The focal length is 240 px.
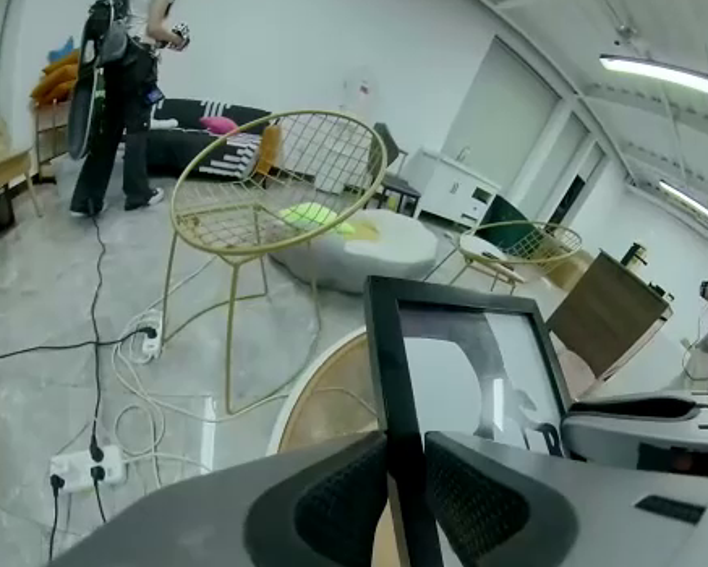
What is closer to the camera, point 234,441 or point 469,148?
point 234,441

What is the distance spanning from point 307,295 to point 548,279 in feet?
11.321

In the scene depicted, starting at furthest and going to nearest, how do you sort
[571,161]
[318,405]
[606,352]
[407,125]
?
1. [571,161]
2. [407,125]
3. [606,352]
4. [318,405]

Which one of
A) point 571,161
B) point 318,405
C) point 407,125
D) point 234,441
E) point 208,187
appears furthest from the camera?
point 571,161

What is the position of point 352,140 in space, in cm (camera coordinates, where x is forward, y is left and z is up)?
(237.2, 5.4, 146.0)

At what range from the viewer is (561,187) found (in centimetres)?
324.8

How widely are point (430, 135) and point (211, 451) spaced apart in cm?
322.7

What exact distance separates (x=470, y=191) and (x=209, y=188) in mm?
2619

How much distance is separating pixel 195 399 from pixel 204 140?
204.8cm

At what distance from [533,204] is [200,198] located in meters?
4.611

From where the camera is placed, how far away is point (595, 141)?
2.712 m

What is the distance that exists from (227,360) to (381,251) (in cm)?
66.2

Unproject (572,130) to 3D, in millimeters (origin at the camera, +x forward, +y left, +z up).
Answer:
(2720, -3354, 2659)

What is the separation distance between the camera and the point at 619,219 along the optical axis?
3398mm

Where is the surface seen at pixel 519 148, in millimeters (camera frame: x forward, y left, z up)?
(2897, -2306, 2081)

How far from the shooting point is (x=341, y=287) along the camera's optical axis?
111.8 cm

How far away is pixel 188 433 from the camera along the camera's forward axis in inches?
20.48

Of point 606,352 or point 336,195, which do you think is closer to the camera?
point 606,352

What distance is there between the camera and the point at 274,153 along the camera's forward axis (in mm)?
2331

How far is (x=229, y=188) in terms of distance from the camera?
74.66 inches

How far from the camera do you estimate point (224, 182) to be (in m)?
2.000

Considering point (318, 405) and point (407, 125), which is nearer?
point (318, 405)

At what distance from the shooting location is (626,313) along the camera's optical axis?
0.732m
